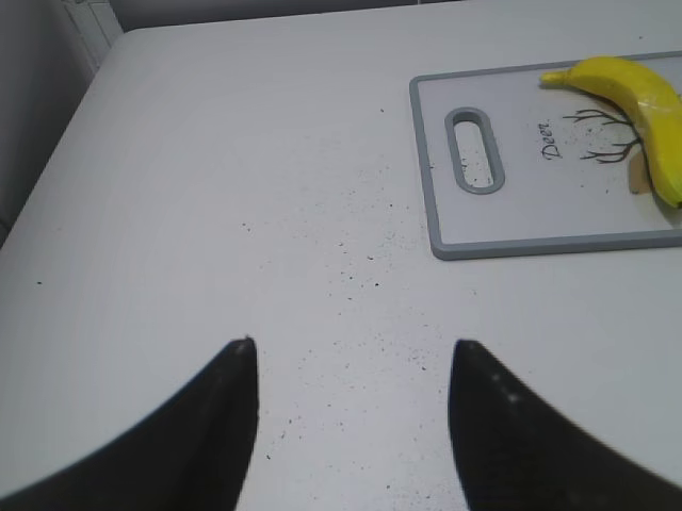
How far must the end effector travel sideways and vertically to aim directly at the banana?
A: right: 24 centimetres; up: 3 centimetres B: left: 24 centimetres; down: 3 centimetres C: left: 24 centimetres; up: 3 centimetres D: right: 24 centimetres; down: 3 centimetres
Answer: A
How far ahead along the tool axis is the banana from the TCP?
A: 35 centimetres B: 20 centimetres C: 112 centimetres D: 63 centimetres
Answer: A
